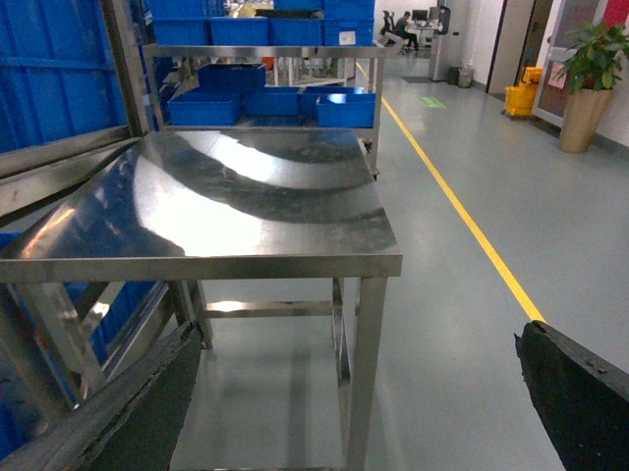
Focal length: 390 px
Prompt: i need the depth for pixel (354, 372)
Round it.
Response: It's roughly 0.67 m from the lens.

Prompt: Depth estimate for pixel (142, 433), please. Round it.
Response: Pixel (142, 433) sits about 0.07 m away.

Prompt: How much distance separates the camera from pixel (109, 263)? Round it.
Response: The camera is 0.53 m from pixel (109, 263).

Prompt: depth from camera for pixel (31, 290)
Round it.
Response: Somewhere near 0.55 m.

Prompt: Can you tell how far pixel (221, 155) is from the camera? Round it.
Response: It's 0.89 m away.

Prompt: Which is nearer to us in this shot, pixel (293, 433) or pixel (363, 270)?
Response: Pixel (363, 270) is closest.

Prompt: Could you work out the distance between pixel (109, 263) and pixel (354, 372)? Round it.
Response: Approximately 0.41 m.

